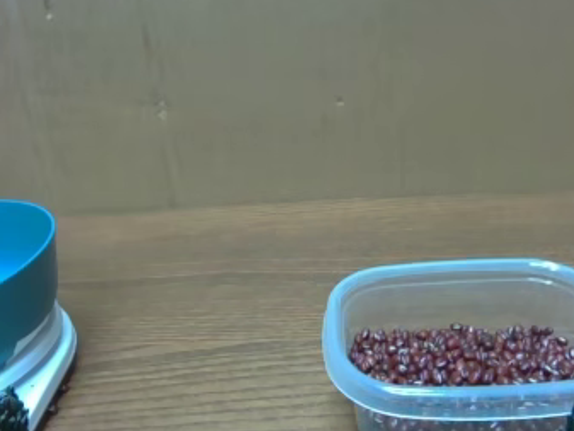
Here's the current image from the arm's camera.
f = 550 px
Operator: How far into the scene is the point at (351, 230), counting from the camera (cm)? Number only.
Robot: 55.7
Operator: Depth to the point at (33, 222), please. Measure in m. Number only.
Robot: 0.399
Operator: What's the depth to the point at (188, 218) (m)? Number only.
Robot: 0.614
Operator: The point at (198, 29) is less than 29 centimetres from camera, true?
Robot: no
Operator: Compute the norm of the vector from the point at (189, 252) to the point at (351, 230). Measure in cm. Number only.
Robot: 16.2
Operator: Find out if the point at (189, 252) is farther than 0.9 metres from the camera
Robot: no
